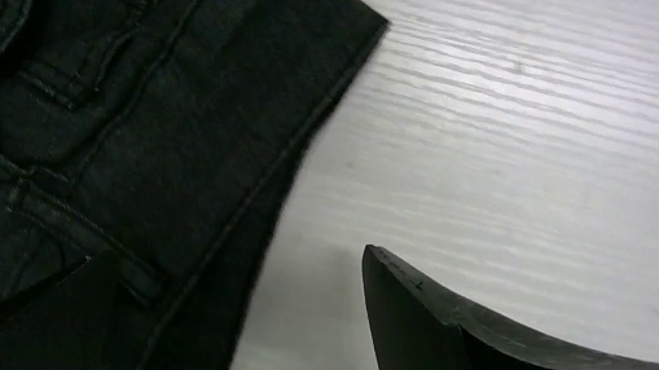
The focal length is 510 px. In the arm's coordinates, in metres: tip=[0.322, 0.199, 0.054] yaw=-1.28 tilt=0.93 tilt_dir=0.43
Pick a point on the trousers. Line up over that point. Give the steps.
Trousers: pixel (91, 69)
Where the gripper would land: (249, 258)
Offset right in the picture ≈ -0.048 m
Offset up in the picture ≈ 0.061 m
Picture right, in the arm's axes = (cos(yaw), sin(yaw)) = (cos(-1.28), sin(-1.28)) = (0.287, -0.958)
Picture up, in the arm's axes = (-sin(yaw), cos(yaw)) = (0.958, 0.287)
Move = offset right × picture right + offset up × picture up = -0.048 × (0.287, -0.958) + 0.061 × (0.958, 0.287) = (0.045, 0.063) m
Goal = tip + move = (0.322, 0.199) + (0.045, 0.063) = (0.367, 0.262) m
Length of the move = √(0.045² + 0.063²) = 0.077 m
Lined up already (within 0.02 m)? 0.077 ≥ 0.02, so no
